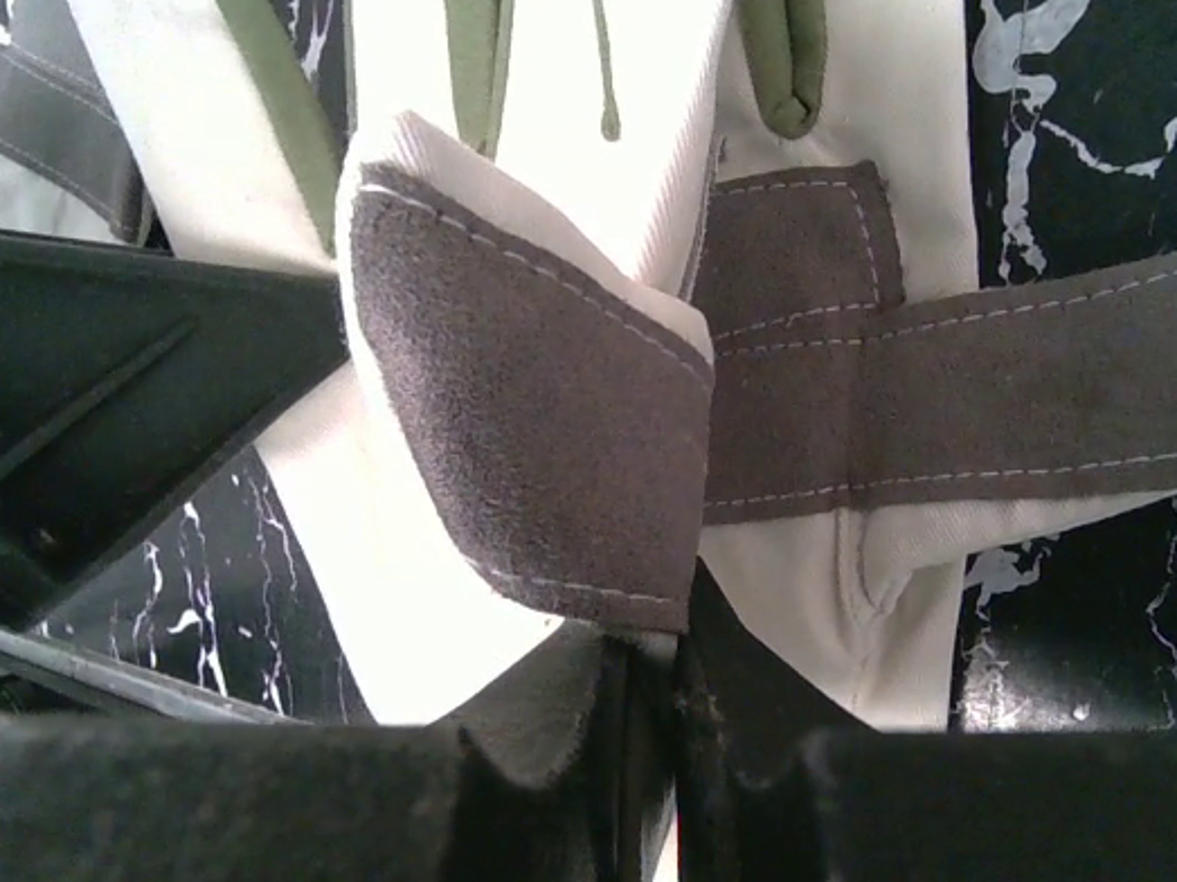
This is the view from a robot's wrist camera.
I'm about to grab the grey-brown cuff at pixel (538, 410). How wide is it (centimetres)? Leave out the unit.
3.2
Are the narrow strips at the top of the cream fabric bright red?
No, they're olive green.
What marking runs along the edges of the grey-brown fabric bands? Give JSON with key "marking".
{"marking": "light dashed stitching"}
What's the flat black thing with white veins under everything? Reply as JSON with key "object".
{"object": "marble-look surface"}
